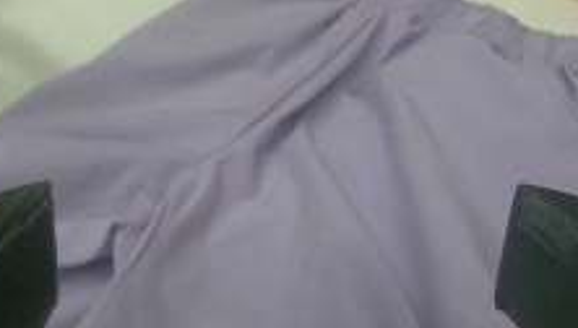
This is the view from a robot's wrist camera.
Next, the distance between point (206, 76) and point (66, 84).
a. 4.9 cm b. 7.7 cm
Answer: b
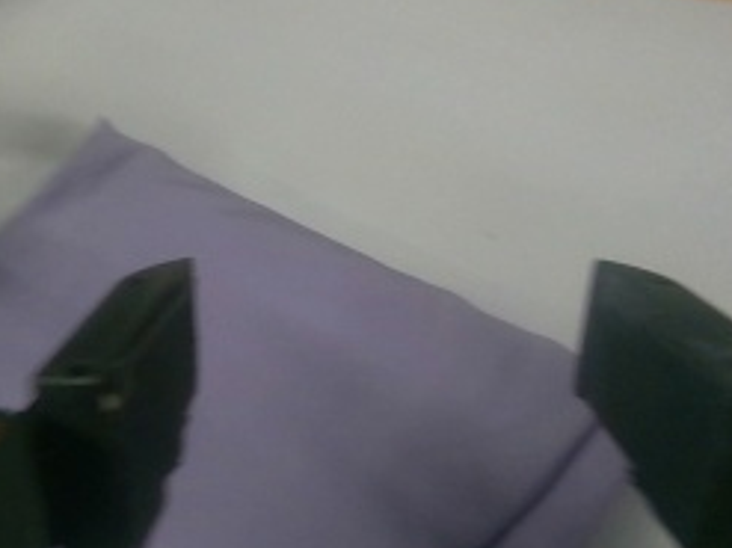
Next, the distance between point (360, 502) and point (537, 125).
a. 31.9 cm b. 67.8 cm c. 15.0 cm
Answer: c
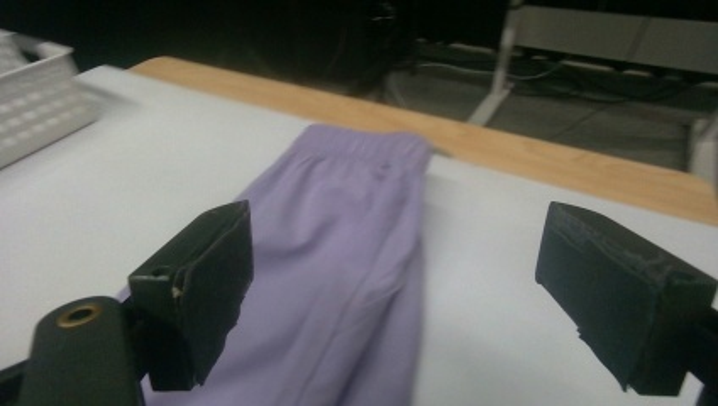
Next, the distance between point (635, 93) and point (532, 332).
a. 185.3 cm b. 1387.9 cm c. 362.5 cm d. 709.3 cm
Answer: a
